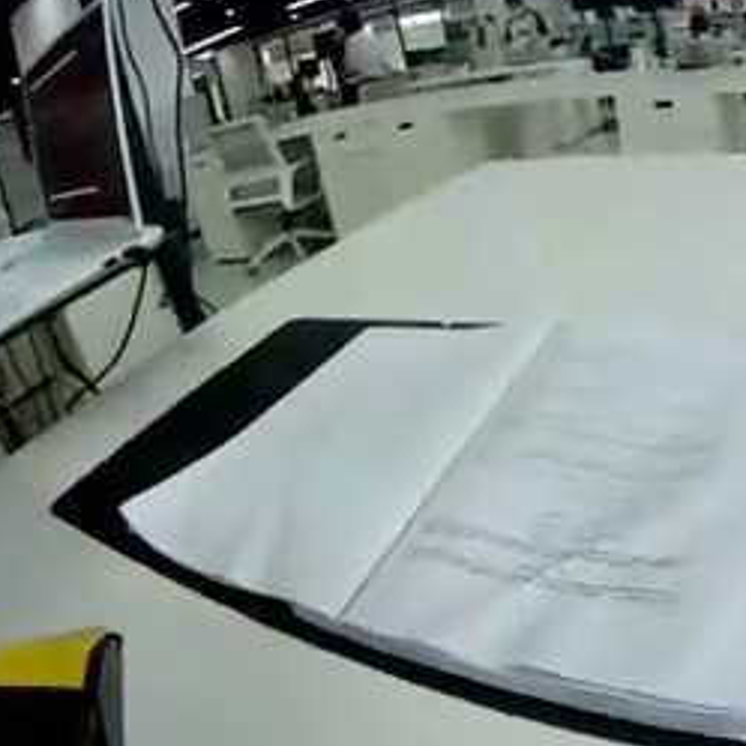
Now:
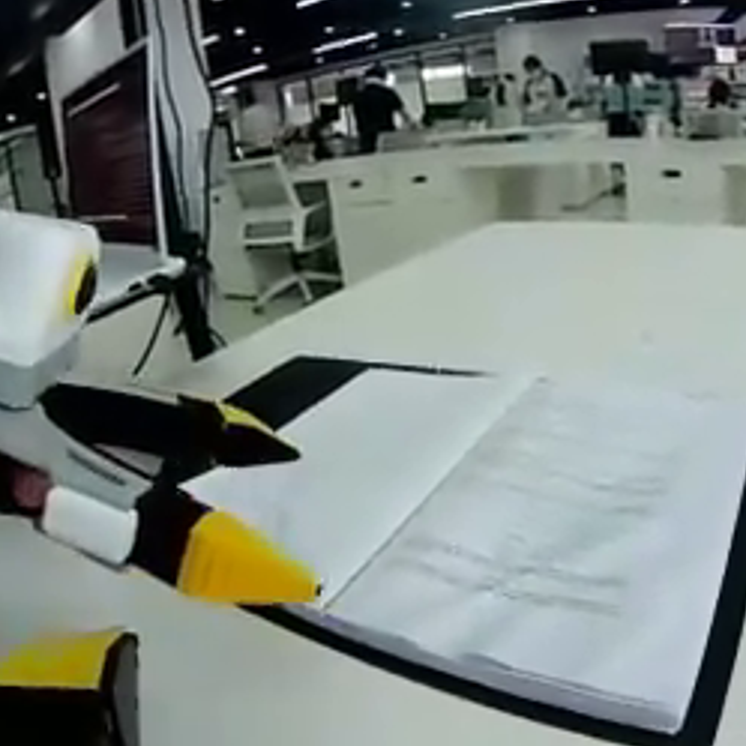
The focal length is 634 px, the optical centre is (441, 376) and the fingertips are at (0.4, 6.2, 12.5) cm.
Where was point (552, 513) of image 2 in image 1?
[592, 483]
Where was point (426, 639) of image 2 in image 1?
[462, 646]
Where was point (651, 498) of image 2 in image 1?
[701, 458]
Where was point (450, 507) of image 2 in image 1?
[474, 483]
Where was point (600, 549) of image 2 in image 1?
[652, 523]
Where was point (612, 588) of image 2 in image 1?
[672, 570]
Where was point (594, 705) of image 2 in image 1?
[660, 715]
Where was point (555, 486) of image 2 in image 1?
[591, 450]
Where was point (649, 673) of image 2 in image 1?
[724, 674]
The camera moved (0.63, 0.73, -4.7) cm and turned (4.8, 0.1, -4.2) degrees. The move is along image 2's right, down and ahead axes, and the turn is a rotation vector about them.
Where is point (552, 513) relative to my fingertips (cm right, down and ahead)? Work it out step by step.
In image 1: (592, 483)
Lens distortion: small
With the camera's turn undone = (592, 483) rotated by (-4.8, -0.1, 4.2) degrees = (583, 549)
Parallax in y = 549 - 513 = 36 px
Pixels from centre = 549 - 376 = 173 px
Depth = (focal length · move down - pixels from centre · move ahead) / parallax = (634 · 0.73 - 173 · (-4.7)) / 36 = (462.82 - (-813.1)) / 36 = 1275.92 / 36 = 35.4 cm
Right of the camera ≈ 6.4 cm
Down from the camera ≈ 7.9 cm
Offset = (right, down, depth) - fingertips = (6.4, 7.9, 35.4) - (0.4, 6.2, 12.5) = (6.0, 1.7, 22.9) cm
Between the fingers? no
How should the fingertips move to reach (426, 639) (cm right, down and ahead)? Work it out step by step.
In image 1: (462, 646)
Lens distortion: noticeable, but triangulation still works here
With the camera's turn undone = (462, 646) rotated by (-4.8, -0.1, 4.2) degrees = (439, 712)
Parallax in y = 712 - 639 = 73 px
Pixels from centre = 712 - 376 = 336 px
Depth = (focal length · move down - pixels from centre · move ahead) / parallax = (634 · 0.73 - 336 · (-4.7)) / 73 = (462.82 - (-1579.2)) / 73 = 2042.02 / 73 = 28.0 cm
Right of the camera ≈ -0.7 cm
Down from the camera ≈ 12.3 cm
Offset = (right, down, depth) - fingertips = (-0.7, 12.3, 28.0) - (0.4, 6.2, 12.5) = (-1.1, 6.1, 15.5) cm
Between the fingers? no
